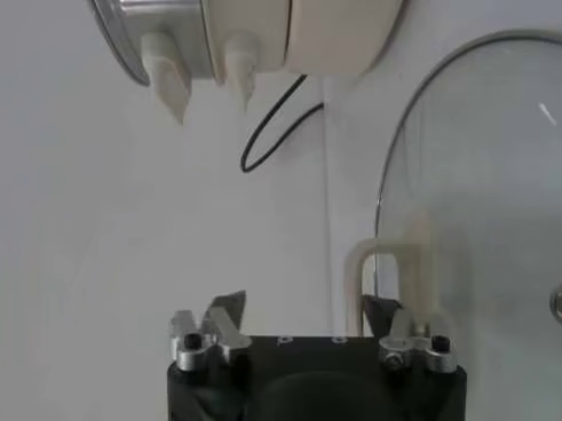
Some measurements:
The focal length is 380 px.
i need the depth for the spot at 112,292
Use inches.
22.0 inches
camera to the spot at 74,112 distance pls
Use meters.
0.567 meters
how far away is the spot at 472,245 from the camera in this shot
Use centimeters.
19.8 centimeters
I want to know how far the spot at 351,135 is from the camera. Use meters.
0.432 meters
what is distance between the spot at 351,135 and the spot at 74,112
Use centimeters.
41.7 centimeters
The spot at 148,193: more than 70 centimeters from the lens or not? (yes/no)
no
